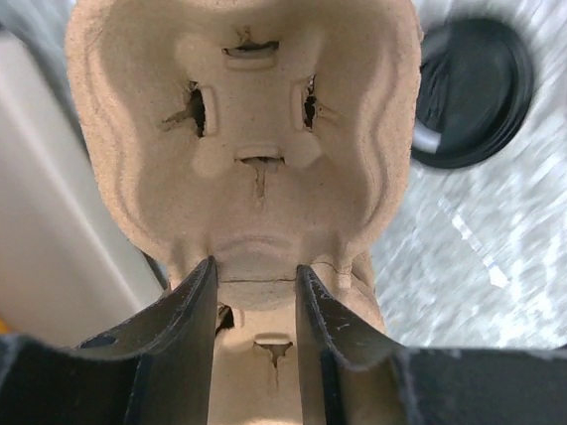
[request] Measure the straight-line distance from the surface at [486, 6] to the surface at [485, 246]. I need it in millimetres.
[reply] 169 millimetres
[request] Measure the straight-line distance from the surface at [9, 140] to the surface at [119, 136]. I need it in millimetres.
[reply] 133 millimetres
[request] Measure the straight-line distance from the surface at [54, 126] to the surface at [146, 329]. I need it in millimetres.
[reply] 181 millimetres
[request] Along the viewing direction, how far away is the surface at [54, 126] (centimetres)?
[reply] 21.4 centimetres
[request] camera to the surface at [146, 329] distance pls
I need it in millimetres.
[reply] 81 millimetres
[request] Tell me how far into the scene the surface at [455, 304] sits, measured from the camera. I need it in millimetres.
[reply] 328 millimetres
